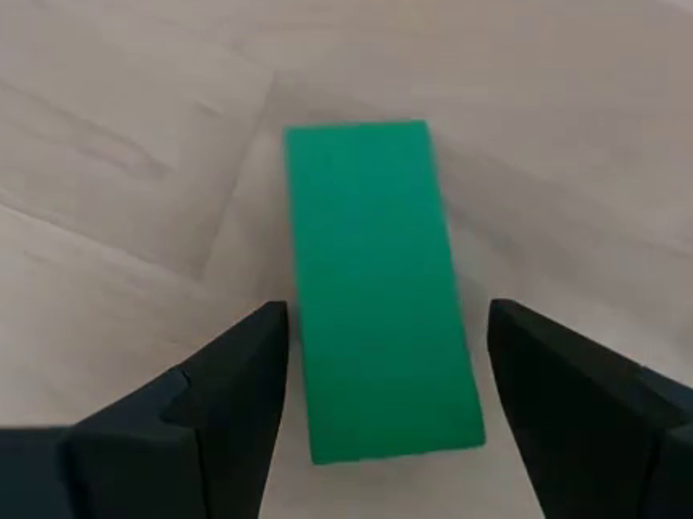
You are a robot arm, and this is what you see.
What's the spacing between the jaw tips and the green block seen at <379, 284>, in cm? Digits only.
2.0
